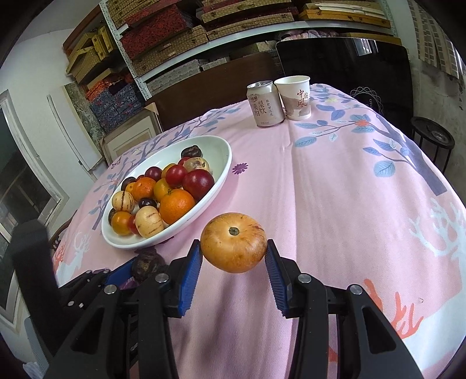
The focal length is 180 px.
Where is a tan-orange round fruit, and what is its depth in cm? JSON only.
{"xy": [233, 242], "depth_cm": 10.9}
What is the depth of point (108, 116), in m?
1.14
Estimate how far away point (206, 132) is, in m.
0.42
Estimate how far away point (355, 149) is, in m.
0.19
